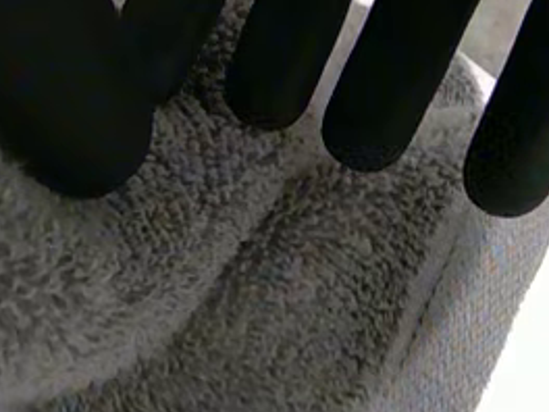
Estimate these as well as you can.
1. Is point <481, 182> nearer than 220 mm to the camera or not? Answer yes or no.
yes
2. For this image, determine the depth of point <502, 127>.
123 mm
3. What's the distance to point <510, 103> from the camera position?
123 mm
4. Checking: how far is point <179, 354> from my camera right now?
142 mm
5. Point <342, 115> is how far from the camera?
132 mm
